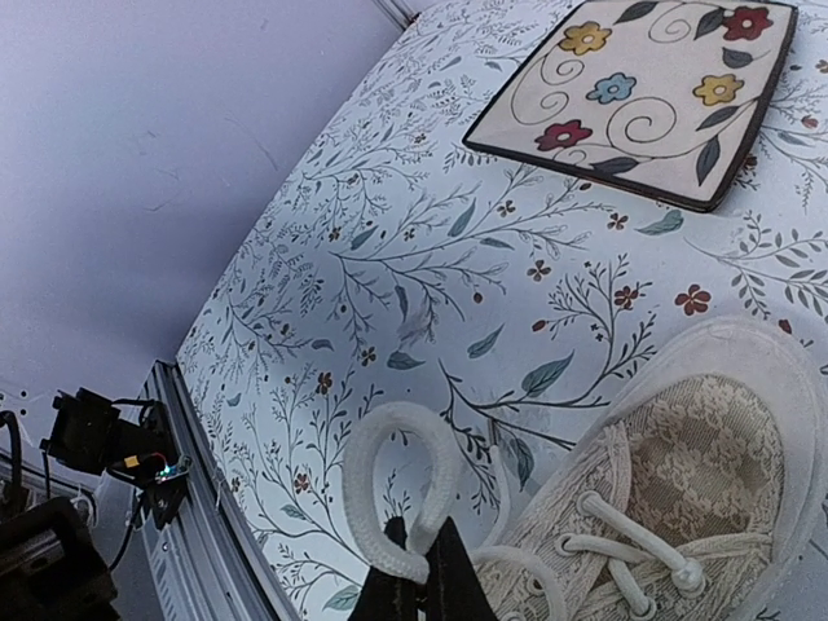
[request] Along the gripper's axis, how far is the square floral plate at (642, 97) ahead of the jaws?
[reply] 21.8 cm
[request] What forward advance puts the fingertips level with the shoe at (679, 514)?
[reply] 1.7 cm
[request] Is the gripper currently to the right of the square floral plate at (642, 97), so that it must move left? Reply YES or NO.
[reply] NO
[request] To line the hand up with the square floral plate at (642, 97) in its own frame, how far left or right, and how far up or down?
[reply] 15.0 cm to the right, 11.0 cm up
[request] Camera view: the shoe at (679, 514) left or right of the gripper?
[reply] Right
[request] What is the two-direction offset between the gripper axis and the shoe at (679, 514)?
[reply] 8.9 cm to the right, 2.8 cm down
